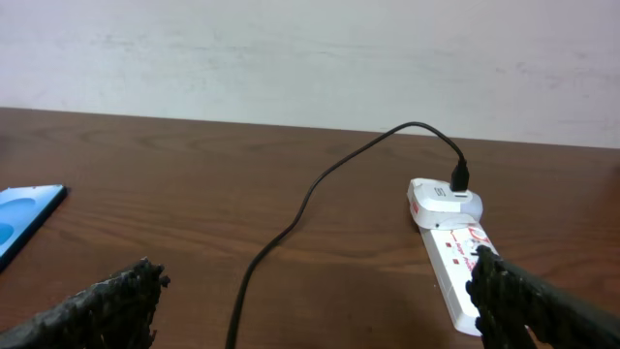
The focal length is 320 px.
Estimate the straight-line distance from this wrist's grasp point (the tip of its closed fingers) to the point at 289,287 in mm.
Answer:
216

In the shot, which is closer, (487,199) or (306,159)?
(487,199)

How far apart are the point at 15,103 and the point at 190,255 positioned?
62.7 cm

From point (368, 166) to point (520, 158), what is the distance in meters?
0.271

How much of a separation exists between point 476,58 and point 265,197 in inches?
16.88

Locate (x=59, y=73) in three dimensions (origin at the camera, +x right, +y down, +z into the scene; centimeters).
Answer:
(-48.3, -19.5, 60.7)

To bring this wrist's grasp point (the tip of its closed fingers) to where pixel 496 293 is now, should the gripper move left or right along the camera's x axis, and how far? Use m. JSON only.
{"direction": "right", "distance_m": 0.051}

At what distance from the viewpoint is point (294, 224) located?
37.2 centimetres

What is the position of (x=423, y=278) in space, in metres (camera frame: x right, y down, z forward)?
(0.115, 0.104, 0.308)

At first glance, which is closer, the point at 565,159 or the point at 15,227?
the point at 15,227

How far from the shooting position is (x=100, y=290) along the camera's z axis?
0.074 m

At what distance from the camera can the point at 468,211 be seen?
0.321 meters

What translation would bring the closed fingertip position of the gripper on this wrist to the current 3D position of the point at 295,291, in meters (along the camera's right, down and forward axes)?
(-0.010, 0.075, 0.198)

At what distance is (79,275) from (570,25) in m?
0.748

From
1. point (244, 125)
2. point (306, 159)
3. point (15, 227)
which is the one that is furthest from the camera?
point (244, 125)

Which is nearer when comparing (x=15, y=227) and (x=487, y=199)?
(x=15, y=227)

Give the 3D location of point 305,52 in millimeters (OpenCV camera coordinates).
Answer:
(-2, -212, 553)

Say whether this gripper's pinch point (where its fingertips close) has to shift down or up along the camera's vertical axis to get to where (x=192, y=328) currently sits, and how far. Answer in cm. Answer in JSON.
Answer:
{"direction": "down", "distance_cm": 9.4}

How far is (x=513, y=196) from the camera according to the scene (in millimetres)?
435

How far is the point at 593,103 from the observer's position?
1.825ft

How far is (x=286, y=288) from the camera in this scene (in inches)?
11.65

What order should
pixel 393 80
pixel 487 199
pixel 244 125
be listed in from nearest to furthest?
pixel 487 199
pixel 393 80
pixel 244 125

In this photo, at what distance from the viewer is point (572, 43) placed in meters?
0.510

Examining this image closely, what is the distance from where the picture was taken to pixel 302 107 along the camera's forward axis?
23.81 inches

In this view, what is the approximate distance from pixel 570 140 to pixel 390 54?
0.388 metres

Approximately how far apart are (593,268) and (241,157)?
463 millimetres

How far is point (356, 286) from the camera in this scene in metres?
0.300
